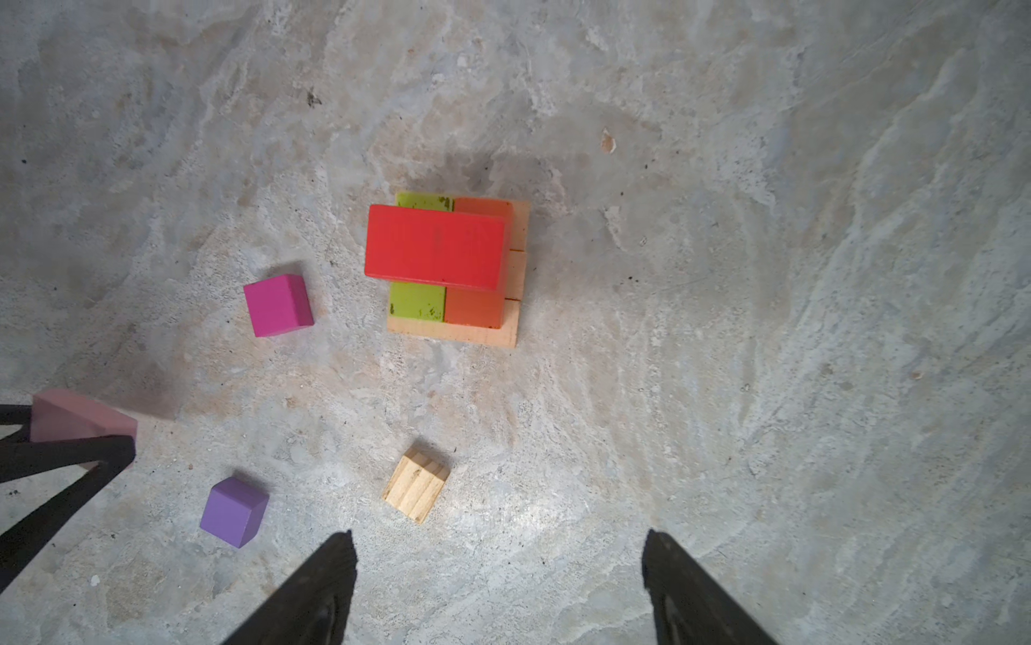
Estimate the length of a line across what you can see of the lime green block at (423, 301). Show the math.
Actual size ≈ 3.0 cm
Endpoints: (389, 298), (444, 304)
Size in pixels = √((444 - 389)² + (304 - 298)²) = 55 px
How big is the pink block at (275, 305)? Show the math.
Actual size ≈ 3.4 cm
Endpoints: (249, 312), (307, 298)
Size in pixels = √((307 - 249)² + (312 - 298)²) = 60 px
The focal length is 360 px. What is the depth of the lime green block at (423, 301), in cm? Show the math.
Distance = focal length × actual size / size in pixels = 360 × 3.0 / 55 = 19.6 cm
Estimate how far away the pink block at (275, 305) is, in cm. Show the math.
Distance = focal length × actual size / size in pixels = 360 × 3.4 / 60 = 20.4 cm
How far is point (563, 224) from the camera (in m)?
0.207
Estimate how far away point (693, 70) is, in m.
0.193
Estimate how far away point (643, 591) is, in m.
0.219
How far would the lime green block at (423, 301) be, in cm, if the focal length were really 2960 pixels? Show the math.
Distance = focal length × actual size / size in pixels = 2960 × 3.0 / 55 = 161.5 cm
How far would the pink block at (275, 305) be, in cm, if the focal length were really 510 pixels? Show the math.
Distance = focal length × actual size / size in pixels = 510 × 3.4 / 60 = 28.9 cm
